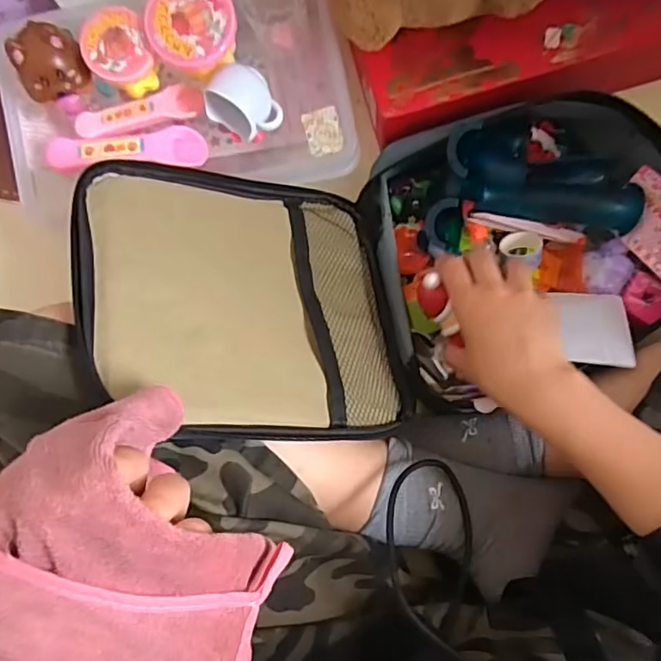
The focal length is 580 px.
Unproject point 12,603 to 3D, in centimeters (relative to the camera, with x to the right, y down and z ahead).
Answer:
(-11.5, 10.1, 20.4)

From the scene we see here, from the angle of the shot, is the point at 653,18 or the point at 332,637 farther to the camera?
the point at 653,18

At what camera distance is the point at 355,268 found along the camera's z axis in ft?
1.639

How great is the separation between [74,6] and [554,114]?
405 millimetres

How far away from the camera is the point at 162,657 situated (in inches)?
8.74

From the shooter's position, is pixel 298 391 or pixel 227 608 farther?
pixel 298 391

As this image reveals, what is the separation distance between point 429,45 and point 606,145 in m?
0.175

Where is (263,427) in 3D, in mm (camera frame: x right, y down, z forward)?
(-43, 68, 382)

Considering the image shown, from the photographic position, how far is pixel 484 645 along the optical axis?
35.8cm

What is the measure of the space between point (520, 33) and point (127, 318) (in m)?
0.384

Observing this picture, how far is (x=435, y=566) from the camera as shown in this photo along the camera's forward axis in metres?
0.491

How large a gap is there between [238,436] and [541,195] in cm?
35.4

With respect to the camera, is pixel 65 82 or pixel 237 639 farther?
pixel 65 82

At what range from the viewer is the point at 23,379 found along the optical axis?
353mm

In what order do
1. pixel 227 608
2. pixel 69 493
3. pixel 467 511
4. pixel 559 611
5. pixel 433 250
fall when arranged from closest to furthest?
pixel 69 493 < pixel 227 608 < pixel 559 611 < pixel 467 511 < pixel 433 250

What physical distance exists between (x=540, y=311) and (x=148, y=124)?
0.350 meters

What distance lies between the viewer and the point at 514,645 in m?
0.360

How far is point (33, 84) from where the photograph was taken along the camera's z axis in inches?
19.60

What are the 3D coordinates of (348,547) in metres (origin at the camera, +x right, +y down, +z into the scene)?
(0.013, 0.156, 0.385)

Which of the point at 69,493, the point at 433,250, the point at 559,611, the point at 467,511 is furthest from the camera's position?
the point at 433,250

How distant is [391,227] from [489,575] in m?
0.295

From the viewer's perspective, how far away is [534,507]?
0.408 metres

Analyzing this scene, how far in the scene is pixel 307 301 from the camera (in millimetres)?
463
